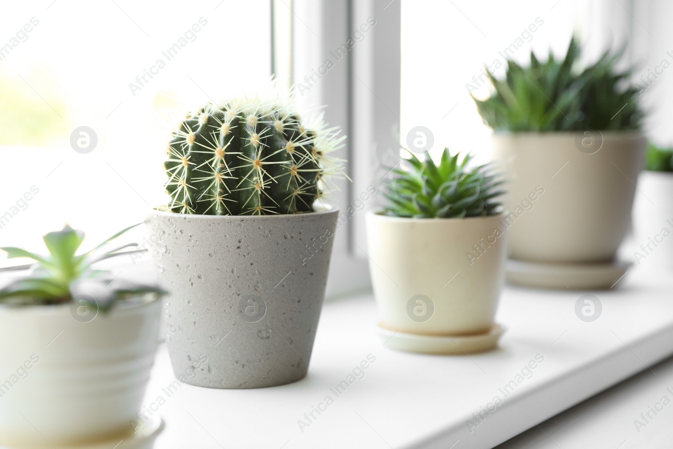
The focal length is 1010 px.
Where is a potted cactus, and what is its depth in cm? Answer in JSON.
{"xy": [244, 240], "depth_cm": 59.4}
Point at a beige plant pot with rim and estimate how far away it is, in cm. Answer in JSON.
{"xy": [568, 201], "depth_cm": 90.7}
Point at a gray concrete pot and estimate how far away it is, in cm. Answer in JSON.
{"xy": [242, 293], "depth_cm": 59.9}
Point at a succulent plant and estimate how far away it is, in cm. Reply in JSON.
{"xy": [248, 159], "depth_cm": 59.5}
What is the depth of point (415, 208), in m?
0.72
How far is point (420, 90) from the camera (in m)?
1.02
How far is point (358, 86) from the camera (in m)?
0.90
